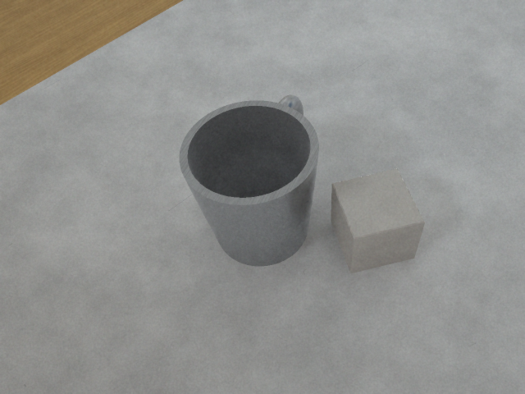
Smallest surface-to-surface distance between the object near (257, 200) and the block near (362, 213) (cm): 1.0 centimeters
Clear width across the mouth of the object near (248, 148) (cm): 6.4 centimeters
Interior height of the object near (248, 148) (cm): 6.8 centimeters
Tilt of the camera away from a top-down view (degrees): 37°
